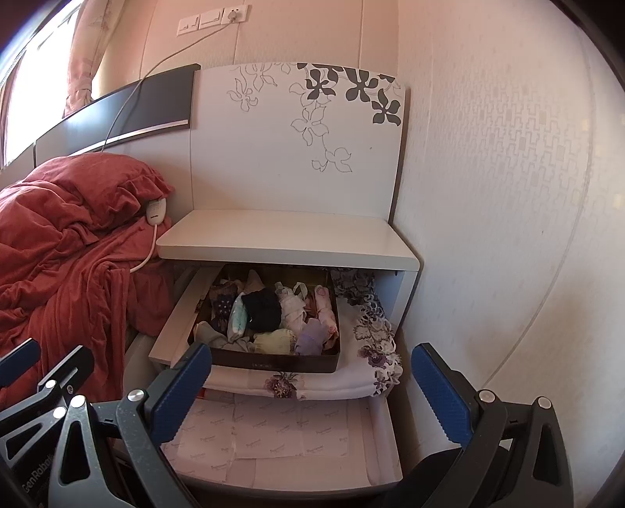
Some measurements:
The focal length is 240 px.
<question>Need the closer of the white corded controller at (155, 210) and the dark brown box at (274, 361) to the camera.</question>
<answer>The dark brown box.</answer>
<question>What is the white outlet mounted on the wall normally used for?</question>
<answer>It is normally used to supply electrical power to devices that are plugged into it.</answer>
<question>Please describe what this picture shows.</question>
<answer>The picture shows a bedside cabinet with open drawers, one holding a dark box of small fabric items, next to a bed with red bedding, with gripper parts visible in the foreground.</answer>
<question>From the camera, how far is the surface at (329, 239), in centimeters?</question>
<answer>Approx. 48.7 cm.</answer>
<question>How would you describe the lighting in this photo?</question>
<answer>Indoor lighting with bright daylight from a window.</answer>
